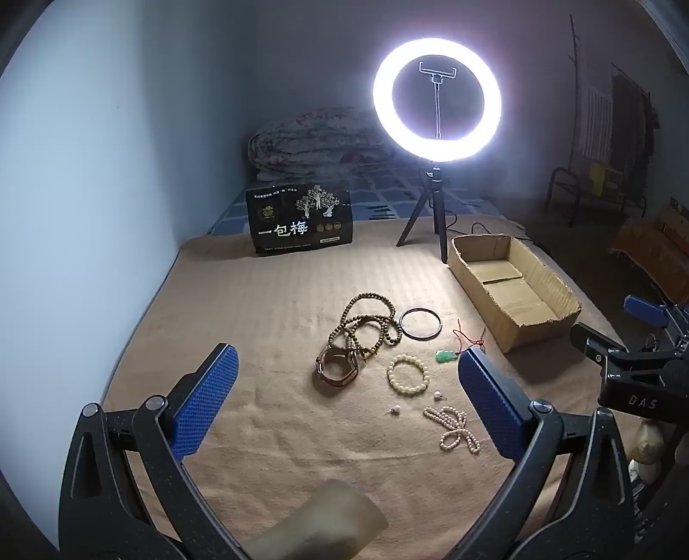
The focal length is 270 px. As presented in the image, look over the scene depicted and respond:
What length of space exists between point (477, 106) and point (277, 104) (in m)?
1.273

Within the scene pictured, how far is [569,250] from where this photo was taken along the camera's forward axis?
1.148 meters

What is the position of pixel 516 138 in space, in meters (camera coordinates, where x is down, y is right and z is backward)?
(-1.036, 1.278, -1.453)

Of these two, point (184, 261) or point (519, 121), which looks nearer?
point (184, 261)

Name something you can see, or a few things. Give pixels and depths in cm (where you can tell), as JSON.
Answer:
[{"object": "black snack bag", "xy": [301, 219], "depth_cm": 58.0}, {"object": "thin black bangle", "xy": [420, 324]}, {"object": "tripod", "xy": [436, 99], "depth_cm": 39.7}, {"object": "pearl necklace", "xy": [452, 429]}, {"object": "brown bead necklace", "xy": [366, 321]}, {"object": "brown wooden bangle", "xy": [338, 366]}]

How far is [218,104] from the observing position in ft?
2.579

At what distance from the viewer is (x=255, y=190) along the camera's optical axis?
0.538 meters

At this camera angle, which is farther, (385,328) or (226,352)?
(385,328)

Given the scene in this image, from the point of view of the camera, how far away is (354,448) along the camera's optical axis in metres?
0.259

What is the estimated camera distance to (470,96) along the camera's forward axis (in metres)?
0.379

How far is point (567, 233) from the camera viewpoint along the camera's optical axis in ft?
4.297

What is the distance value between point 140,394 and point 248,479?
227 mm

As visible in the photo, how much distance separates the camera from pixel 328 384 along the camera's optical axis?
33.3 centimetres

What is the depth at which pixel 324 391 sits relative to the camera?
0.324 meters

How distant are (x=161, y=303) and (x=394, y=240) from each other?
21.95 inches

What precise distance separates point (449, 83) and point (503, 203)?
166.7 cm

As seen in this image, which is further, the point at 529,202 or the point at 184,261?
the point at 529,202

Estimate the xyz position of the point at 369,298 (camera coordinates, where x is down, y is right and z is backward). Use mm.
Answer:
(32, 44, -468)
